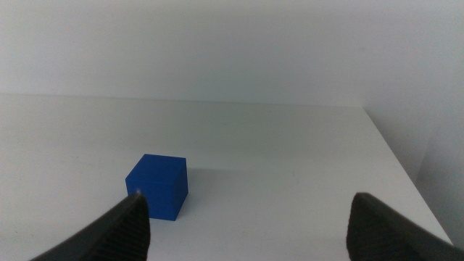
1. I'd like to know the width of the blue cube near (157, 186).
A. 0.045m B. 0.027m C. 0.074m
C
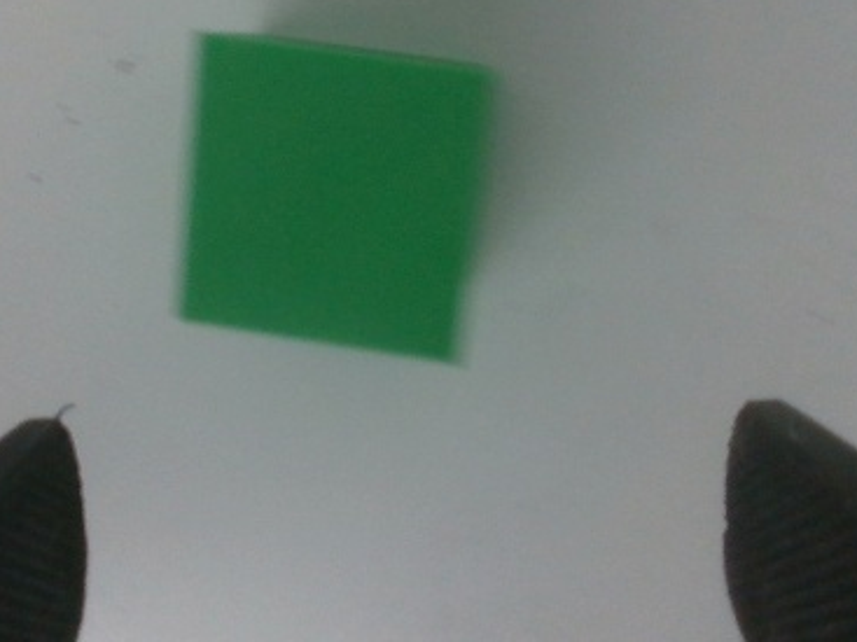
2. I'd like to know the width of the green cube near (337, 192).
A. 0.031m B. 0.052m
B
